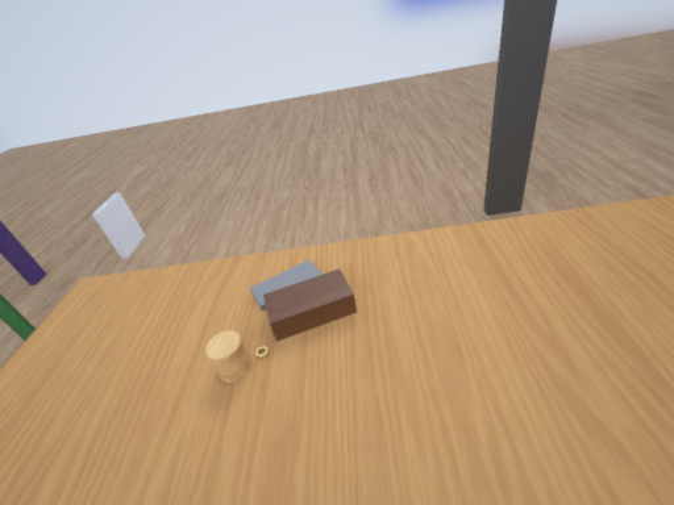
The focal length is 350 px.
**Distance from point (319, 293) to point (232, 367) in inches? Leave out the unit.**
3.7

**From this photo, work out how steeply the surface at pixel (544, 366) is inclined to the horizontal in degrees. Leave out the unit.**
0

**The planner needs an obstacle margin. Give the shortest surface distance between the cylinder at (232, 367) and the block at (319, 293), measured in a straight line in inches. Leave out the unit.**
1.0

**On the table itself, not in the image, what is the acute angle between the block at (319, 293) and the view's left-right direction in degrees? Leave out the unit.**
18

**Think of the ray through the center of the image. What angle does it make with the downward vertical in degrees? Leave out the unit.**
54

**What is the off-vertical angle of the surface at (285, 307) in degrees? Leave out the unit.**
90

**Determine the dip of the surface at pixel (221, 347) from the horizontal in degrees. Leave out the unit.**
0

